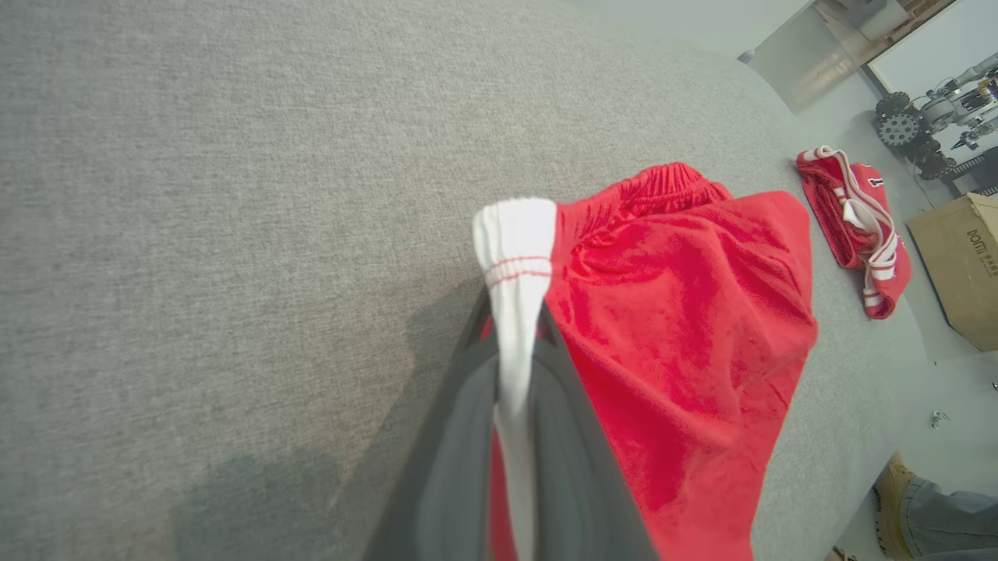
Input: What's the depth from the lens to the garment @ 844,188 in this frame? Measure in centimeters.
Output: 35.9 cm
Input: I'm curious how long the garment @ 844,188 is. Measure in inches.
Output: 6.2 in
